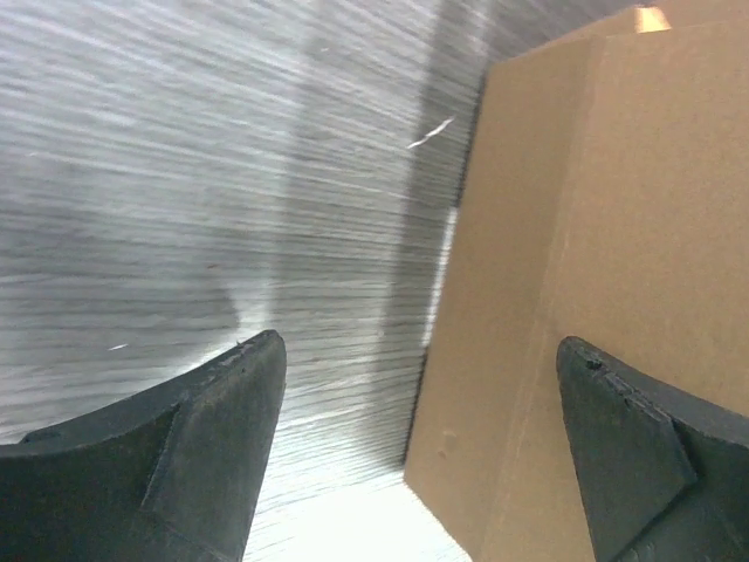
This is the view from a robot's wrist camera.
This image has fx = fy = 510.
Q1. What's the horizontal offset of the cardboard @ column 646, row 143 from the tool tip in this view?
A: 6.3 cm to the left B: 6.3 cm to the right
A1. B

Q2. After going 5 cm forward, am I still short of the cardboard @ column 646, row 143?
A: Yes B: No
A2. B

